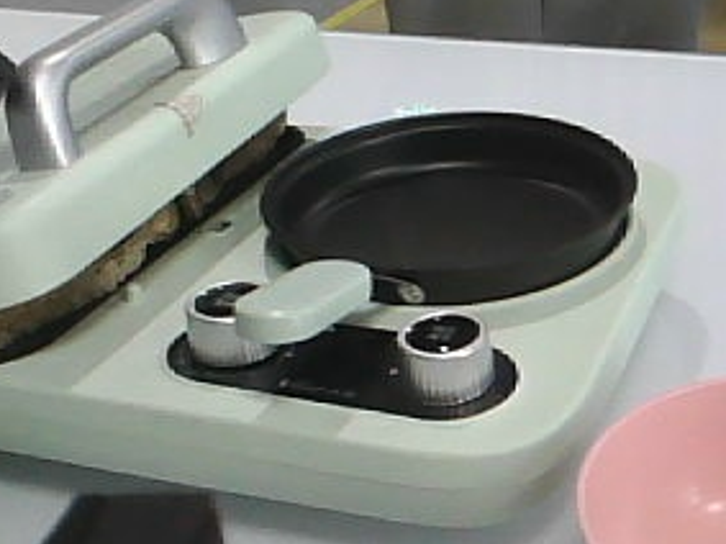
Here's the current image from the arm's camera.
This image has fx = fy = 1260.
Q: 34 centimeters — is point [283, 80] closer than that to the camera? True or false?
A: False.
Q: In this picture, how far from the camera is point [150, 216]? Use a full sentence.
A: The z-distance from the camera to point [150, 216] is 51.2 centimeters.
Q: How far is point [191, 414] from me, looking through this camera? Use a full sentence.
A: Measured from the camera, point [191, 414] is 45.0 centimeters away.
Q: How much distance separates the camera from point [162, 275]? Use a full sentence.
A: The camera sees point [162, 275] at a depth of 54.0 centimeters.
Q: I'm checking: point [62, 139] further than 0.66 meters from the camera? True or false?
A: False.
